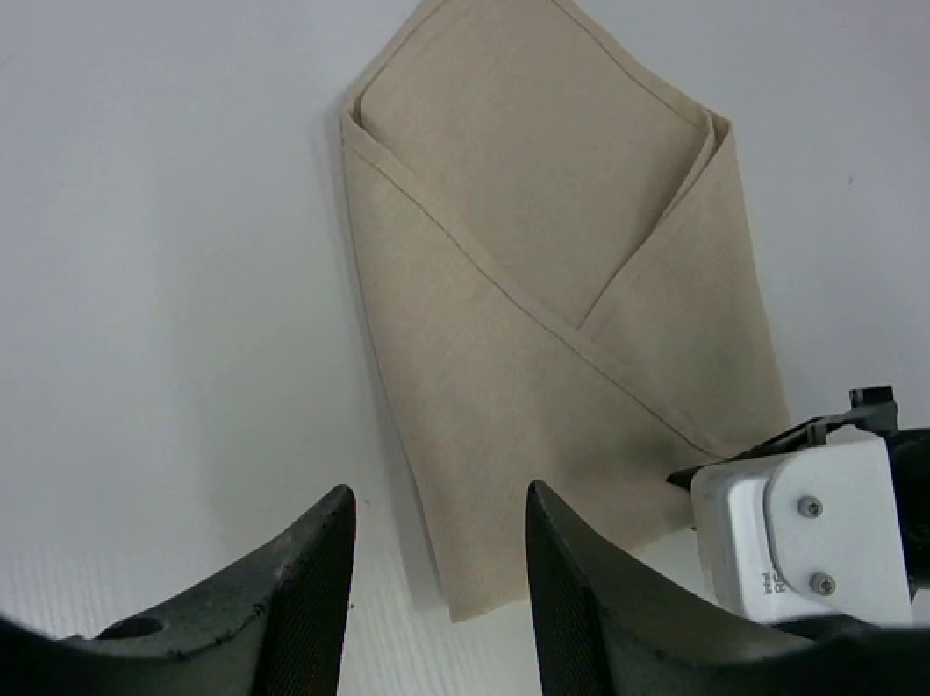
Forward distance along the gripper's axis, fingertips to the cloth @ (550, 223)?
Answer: 22.3 cm
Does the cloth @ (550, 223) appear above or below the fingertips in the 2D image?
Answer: Above
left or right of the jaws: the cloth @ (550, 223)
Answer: Right
